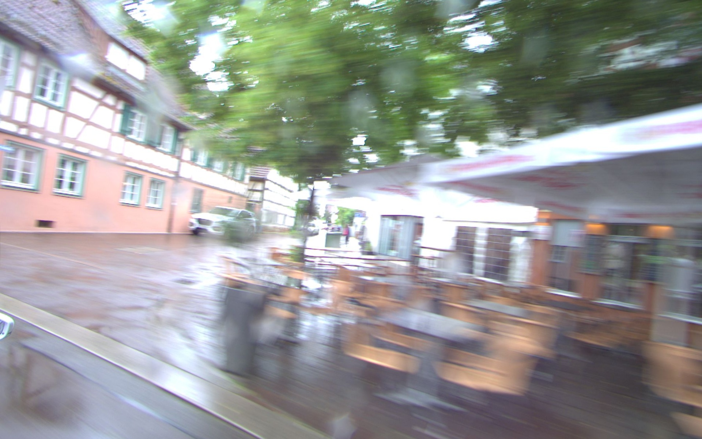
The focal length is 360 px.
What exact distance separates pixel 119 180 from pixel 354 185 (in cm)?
1073

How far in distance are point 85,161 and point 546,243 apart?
50.0 feet

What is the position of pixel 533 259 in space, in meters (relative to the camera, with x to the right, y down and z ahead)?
(5.26, 0.85, 10.51)

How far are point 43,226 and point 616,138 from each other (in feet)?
46.6

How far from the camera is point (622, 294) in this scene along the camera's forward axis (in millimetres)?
8524

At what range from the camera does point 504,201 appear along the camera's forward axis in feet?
18.3

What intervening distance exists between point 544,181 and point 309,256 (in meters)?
4.69

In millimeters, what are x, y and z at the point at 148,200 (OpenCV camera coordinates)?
(-8963, -1217, 15853)

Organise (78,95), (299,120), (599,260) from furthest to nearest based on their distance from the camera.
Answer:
(78,95) > (599,260) > (299,120)

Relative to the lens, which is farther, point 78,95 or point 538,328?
point 78,95

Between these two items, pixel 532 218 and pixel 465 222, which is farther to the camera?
pixel 465 222

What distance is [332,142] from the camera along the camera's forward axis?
3666 millimetres

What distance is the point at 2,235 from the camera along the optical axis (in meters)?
10.1

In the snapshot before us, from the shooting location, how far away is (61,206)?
39.1 ft

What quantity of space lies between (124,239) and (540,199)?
43.0 ft

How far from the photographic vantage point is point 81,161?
12.4m

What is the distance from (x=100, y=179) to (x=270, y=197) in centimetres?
1717

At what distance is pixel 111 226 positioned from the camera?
550 inches

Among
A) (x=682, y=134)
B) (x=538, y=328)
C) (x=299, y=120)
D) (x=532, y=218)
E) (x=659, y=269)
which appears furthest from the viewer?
(x=532, y=218)

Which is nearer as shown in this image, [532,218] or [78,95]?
[532,218]

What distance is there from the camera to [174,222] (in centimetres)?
1774

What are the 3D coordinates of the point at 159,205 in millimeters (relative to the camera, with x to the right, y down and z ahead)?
(-8927, -1088, 16710)

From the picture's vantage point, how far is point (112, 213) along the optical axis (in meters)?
14.0
